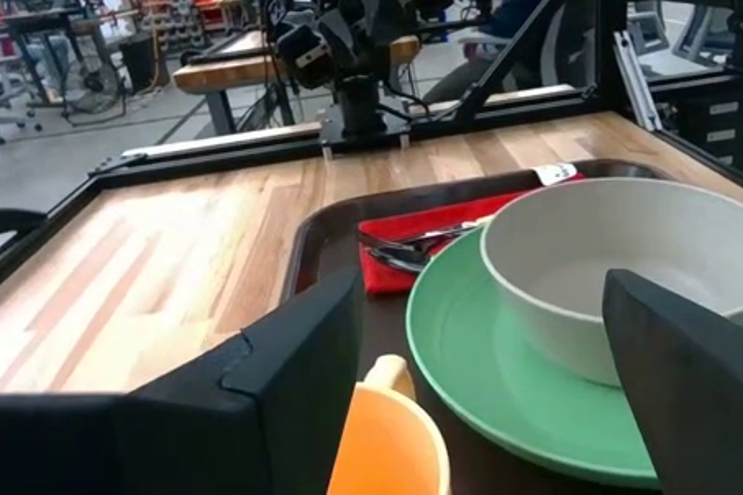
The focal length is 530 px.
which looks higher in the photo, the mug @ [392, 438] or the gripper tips the gripper tips
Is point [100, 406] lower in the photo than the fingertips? yes
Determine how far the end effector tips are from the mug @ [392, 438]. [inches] 5
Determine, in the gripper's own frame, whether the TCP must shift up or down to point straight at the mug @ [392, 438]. down
